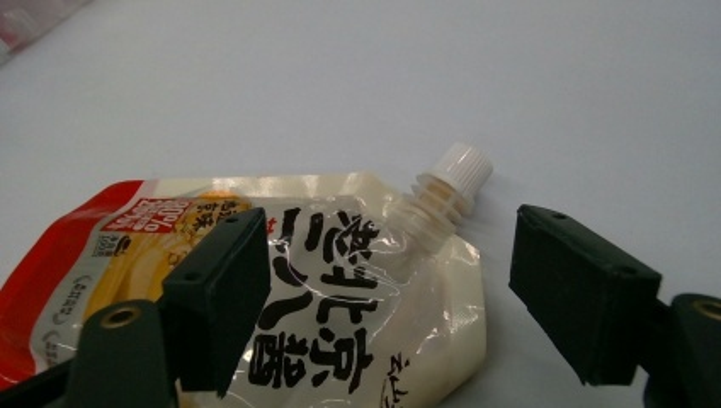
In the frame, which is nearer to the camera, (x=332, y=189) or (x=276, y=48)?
(x=332, y=189)

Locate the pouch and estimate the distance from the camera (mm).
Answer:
[281,289], 117 mm

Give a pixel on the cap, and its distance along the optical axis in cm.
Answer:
[459,165], 12.7 cm

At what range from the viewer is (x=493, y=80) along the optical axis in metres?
0.172

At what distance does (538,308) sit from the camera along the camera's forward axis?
0.274 feet

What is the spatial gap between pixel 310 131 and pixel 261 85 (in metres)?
0.050

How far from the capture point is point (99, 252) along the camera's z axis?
0.131 metres

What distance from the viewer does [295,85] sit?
0.195 m

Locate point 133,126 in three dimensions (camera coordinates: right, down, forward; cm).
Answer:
(-12.4, -4.2, 20.1)

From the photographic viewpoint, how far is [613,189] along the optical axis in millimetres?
133

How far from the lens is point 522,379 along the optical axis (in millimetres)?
106

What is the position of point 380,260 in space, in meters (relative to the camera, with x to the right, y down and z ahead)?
(0.007, 0.018, 0.120)

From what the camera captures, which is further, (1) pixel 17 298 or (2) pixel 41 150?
(2) pixel 41 150

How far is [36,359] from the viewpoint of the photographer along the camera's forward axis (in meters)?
0.116

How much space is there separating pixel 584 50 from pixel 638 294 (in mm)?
153

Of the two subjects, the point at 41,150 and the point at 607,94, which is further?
the point at 41,150

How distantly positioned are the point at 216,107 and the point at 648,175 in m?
0.196

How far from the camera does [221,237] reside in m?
0.080

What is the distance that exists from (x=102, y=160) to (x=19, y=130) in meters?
0.076
